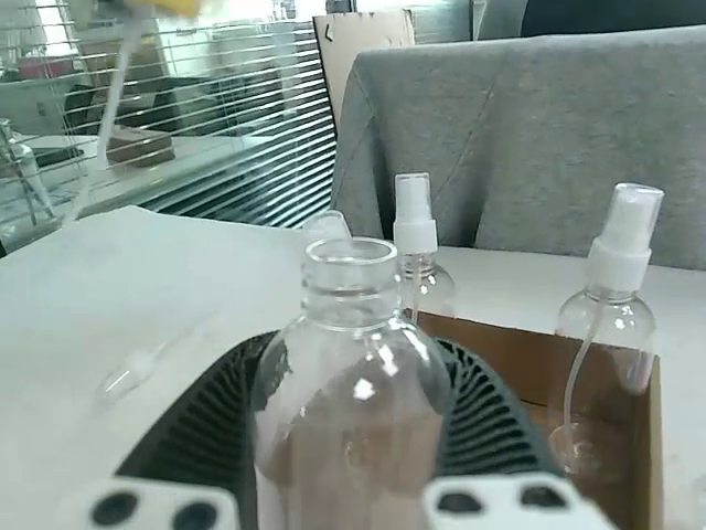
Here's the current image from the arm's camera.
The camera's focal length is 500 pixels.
**Work out which of pixel 534,447 and pixel 412,71 is closer to the camera.**
pixel 534,447

**What's the length of the vector from pixel 409,54 to the uncapped bottle @ 351,377? Report lengths in mm. Just the number.**
456

**Depth comparison between pixel 429,98 and the uncapped bottle @ 351,377: which is farther?**
pixel 429,98

**What is the direct line distance between pixel 429,98 and pixel 114,494? Report lengths in mm. Just the number.**
488

**need distance pixel 474,459 to pixel 412,71
Report lengths in mm. Just the number.**
472

**What is the depth value of pixel 474,459? Report lengths in mm. Just the number.**
88

**Quick one: pixel 114,494 or pixel 542,97, which is farther out from the camera?**
pixel 542,97

